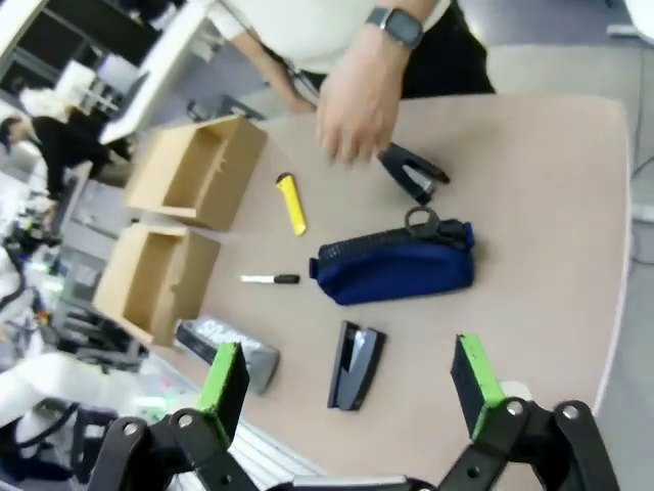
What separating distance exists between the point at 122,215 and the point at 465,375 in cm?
402.8

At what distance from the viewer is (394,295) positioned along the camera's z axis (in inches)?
18.80

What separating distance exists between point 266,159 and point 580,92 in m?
1.435

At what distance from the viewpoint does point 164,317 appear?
673mm

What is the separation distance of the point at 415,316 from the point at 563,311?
0.188 meters

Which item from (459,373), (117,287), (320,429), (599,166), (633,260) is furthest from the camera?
(633,260)

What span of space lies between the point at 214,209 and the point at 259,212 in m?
0.095

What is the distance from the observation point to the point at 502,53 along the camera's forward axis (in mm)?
1586

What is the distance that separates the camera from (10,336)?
214.0cm

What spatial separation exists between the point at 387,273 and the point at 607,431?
109.7 centimetres

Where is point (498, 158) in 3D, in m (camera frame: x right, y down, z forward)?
(0.238, -0.132, 0.470)

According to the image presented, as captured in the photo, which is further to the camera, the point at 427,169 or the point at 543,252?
the point at 427,169

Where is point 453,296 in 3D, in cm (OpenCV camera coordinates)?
(15.8, 5.4, 44.9)

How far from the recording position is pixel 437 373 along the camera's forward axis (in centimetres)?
42.5

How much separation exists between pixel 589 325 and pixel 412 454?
259mm

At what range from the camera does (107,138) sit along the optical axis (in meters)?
1.868

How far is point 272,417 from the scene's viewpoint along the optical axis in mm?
542

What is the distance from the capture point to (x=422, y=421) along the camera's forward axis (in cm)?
41.3

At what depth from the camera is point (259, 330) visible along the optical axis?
2.027 feet

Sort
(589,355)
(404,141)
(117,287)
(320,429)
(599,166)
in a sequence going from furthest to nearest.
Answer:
(117,287), (404,141), (320,429), (599,166), (589,355)

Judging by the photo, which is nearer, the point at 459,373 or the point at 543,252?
the point at 459,373

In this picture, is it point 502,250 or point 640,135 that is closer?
point 502,250

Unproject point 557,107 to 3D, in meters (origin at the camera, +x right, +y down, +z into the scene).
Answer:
(0.329, -0.207, 0.435)
